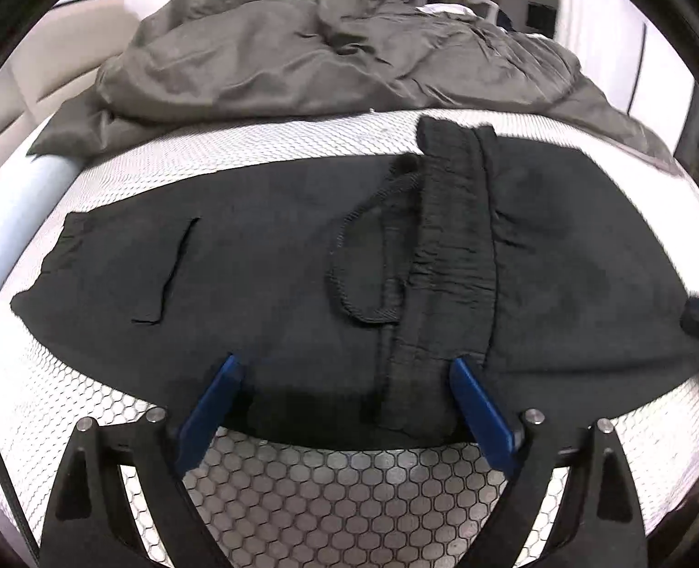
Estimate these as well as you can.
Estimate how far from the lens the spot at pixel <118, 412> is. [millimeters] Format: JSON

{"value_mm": 116}

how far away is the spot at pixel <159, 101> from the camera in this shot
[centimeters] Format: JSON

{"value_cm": 30.2}

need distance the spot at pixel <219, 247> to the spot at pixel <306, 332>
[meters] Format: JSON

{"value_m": 0.096}

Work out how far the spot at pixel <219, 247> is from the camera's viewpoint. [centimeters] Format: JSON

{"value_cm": 18.5}

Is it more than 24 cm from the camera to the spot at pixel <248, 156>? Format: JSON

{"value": true}

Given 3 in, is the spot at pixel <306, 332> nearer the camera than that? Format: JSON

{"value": false}

